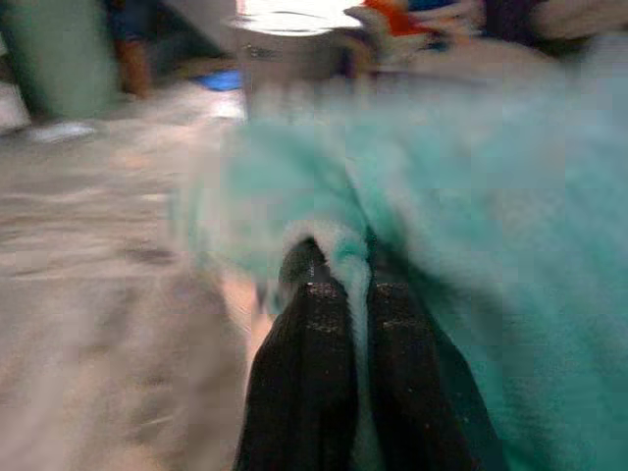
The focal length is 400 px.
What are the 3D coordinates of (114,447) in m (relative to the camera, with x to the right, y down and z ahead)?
(-0.403, 0.415, 0.789)

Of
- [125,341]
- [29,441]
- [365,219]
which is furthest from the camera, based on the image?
[125,341]

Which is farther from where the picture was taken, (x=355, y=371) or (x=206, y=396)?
(x=206, y=396)

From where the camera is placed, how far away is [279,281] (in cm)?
8.9

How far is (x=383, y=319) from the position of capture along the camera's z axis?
0.066 meters

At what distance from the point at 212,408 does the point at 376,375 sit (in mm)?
885

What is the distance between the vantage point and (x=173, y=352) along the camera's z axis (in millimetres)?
930

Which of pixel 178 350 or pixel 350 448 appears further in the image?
pixel 178 350

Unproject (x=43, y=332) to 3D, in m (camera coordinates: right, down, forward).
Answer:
(-0.653, 0.224, 0.948)

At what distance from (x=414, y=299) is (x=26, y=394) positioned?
3.459 ft

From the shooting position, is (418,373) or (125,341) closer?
(418,373)

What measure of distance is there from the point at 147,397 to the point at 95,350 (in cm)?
18.3

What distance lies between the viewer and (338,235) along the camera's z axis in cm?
8.3

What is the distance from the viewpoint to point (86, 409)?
32.76 inches

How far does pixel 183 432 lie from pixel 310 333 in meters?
0.882

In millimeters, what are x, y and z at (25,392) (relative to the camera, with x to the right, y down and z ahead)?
(-623, 327, 850)

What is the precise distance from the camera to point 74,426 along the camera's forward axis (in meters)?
0.812

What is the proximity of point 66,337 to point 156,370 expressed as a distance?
0.246 meters

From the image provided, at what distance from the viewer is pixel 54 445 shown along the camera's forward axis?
2.588ft

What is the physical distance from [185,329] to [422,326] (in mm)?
1000

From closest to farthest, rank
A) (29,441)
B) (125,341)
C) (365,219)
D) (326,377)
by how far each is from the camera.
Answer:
(326,377) < (365,219) < (29,441) < (125,341)

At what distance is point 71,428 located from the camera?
0.809 m

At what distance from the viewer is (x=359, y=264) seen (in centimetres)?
7.7
